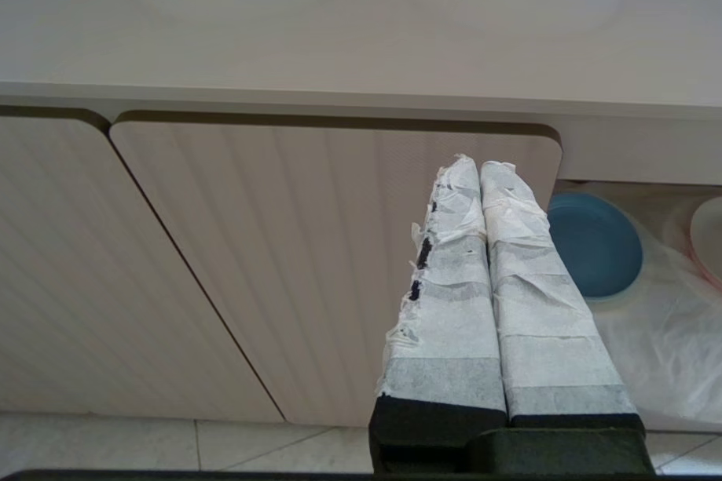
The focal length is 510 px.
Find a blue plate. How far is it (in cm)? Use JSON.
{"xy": [594, 233], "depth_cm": 84.8}
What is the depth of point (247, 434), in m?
1.093
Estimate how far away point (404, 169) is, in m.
0.479
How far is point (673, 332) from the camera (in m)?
0.769
